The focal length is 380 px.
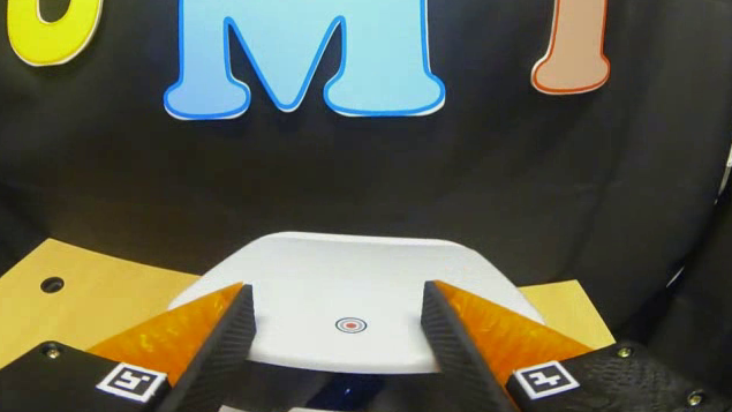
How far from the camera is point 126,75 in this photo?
376mm

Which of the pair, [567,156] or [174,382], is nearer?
[174,382]

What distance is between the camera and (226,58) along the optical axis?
365 mm

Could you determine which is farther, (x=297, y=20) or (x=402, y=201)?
(x=402, y=201)

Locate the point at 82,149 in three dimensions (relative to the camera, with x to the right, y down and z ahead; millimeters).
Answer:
(-436, -74, 439)

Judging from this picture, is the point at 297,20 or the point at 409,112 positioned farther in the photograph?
the point at 409,112

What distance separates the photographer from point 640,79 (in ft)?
1.370

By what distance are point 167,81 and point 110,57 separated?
103mm

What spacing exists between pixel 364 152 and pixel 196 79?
231 millimetres

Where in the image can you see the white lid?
(346,284)

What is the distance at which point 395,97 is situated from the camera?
400 millimetres

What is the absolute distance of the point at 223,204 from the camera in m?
0.493

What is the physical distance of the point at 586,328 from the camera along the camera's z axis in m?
0.523

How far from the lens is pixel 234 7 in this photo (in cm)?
33.2

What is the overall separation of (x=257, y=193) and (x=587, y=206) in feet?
1.724

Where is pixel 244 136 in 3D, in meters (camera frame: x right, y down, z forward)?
(-0.150, -0.094, 0.430)

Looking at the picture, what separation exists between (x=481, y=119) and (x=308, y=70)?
0.227m

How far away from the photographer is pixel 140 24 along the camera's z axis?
34.0 centimetres
